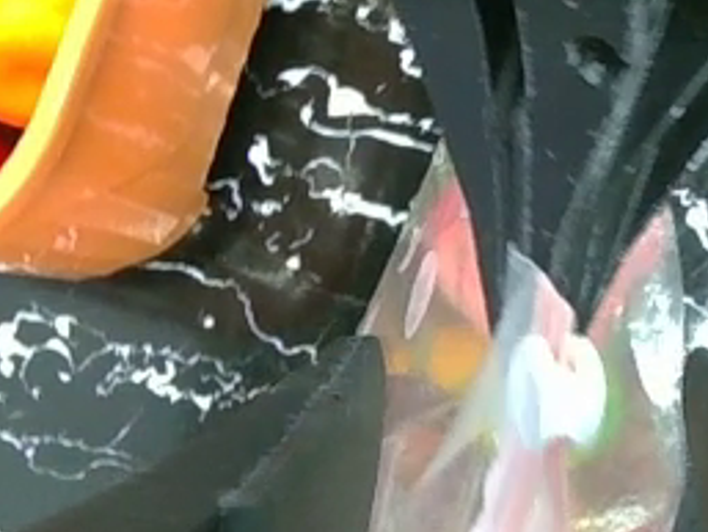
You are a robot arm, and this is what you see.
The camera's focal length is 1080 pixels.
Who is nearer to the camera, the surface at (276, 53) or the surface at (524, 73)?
The surface at (524, 73)
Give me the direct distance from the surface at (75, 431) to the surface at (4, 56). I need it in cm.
19.5cm
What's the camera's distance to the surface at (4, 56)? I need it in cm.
42.0cm
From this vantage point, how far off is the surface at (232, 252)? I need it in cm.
52.7cm
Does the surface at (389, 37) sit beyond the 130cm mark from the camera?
No
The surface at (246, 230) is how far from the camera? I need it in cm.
52.7cm
